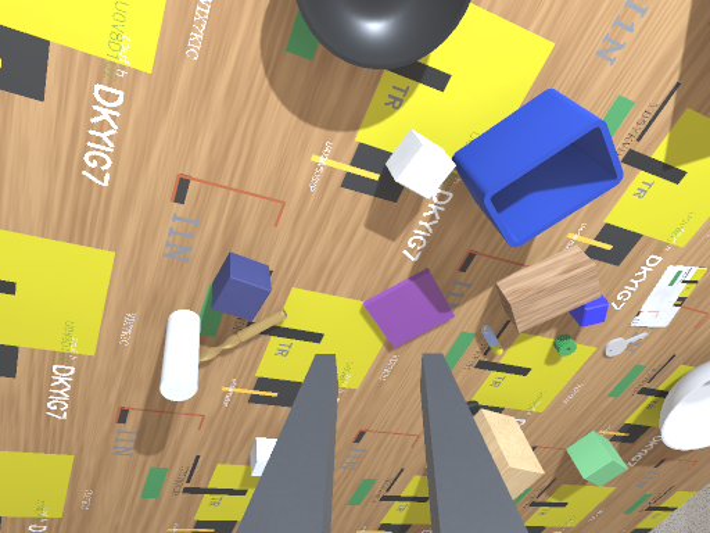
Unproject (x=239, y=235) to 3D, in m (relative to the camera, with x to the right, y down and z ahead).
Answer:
(-0.095, -0.026, 0.432)

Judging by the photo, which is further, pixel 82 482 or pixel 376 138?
pixel 82 482

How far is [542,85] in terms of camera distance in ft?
1.338

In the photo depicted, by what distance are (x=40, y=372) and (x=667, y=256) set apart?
62.4 cm

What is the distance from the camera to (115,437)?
54.4 cm

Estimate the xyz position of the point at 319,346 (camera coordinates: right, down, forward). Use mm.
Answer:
(-35, 80, 526)

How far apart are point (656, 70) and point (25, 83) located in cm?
46.0

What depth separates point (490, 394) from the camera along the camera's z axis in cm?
63.2

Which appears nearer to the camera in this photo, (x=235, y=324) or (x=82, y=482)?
(x=235, y=324)

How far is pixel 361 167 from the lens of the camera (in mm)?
418

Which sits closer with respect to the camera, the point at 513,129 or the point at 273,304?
the point at 513,129

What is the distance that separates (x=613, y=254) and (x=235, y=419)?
0.430 m

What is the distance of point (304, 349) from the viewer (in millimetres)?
523

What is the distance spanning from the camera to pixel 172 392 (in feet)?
1.342

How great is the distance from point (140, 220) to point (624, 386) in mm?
613

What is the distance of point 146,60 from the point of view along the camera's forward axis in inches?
13.42

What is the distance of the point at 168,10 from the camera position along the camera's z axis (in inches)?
12.87
